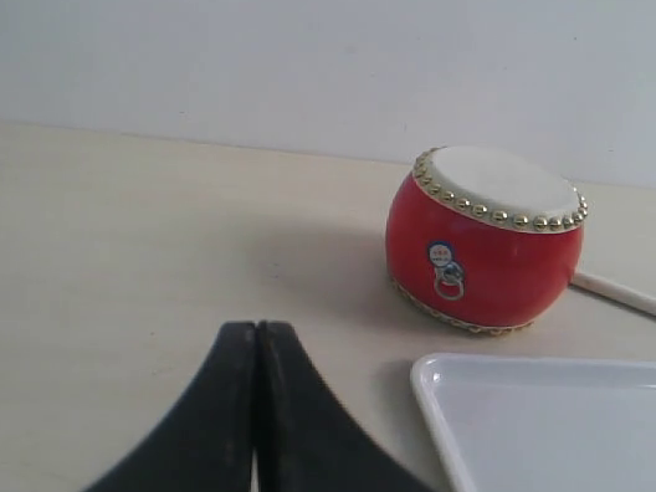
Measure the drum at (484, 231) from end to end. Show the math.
Actual size ≈ 15.2 cm
Edges: (451, 324), (512, 155)
Apparent size = √((512 - 451)² + (324 - 155)²) = 180 px
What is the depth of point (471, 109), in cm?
72.3
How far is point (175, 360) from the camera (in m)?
0.414
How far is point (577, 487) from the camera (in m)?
0.364
